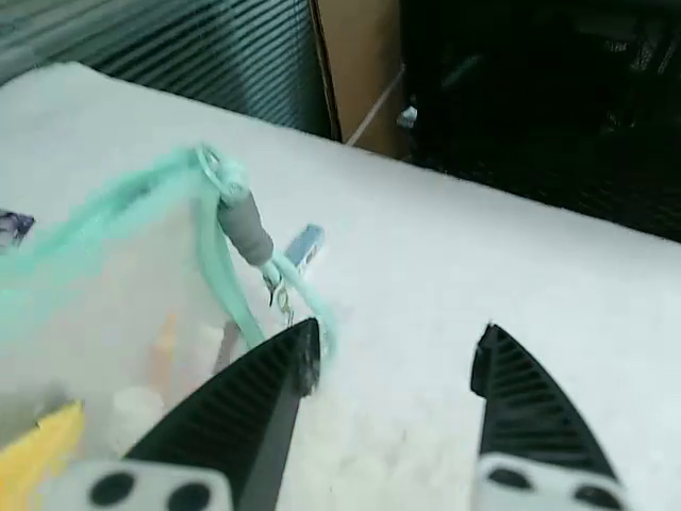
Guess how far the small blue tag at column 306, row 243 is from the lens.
I'd estimate 40.5 cm.

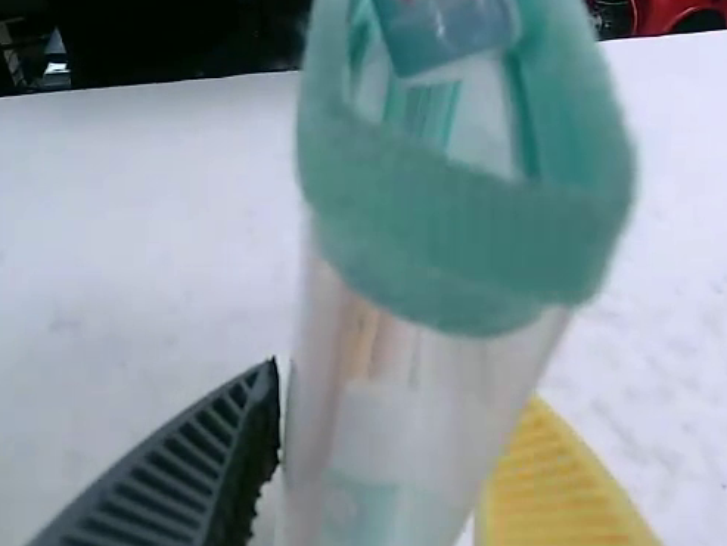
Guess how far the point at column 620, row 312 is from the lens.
I'd estimate 33.9 cm.

